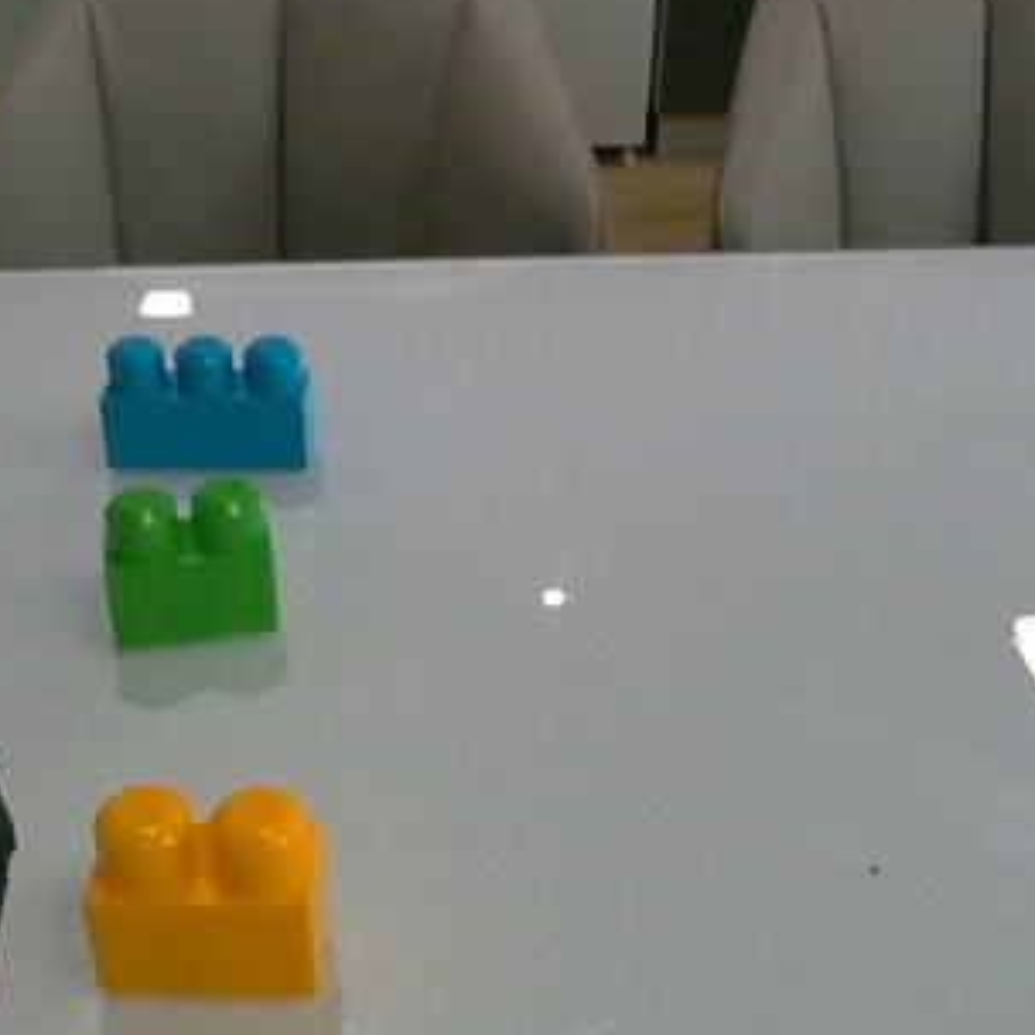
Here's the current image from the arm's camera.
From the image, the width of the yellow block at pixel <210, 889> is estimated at 6.4cm.
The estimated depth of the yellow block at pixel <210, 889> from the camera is 36.8cm.
